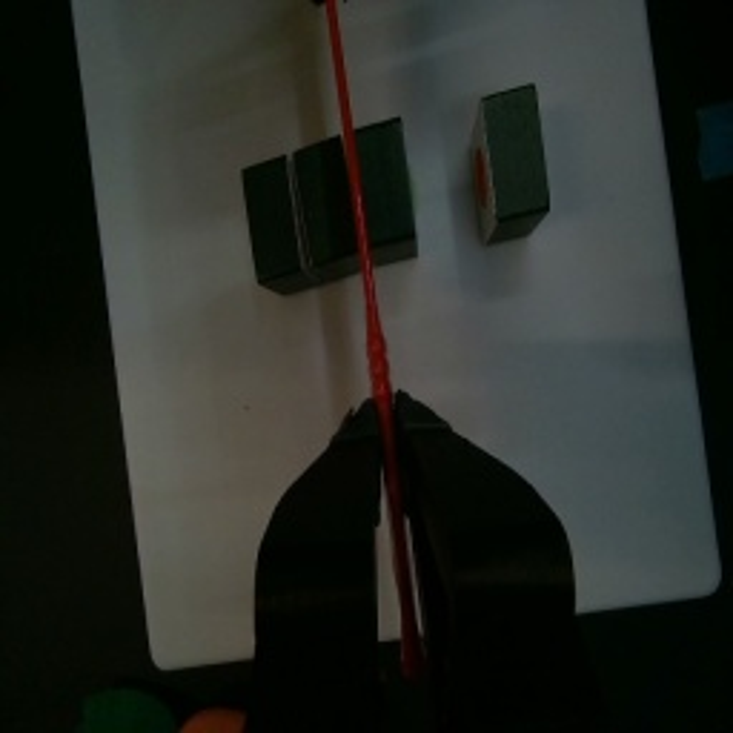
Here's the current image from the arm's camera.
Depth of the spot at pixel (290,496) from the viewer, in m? 0.086 metres
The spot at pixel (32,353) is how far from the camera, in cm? 26.0 centimetres
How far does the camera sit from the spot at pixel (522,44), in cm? 21.8 centimetres
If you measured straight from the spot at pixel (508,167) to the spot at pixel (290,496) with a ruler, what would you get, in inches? 5.6 inches
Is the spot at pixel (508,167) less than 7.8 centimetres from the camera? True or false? false
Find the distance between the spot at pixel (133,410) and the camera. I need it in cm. 24.9 centimetres
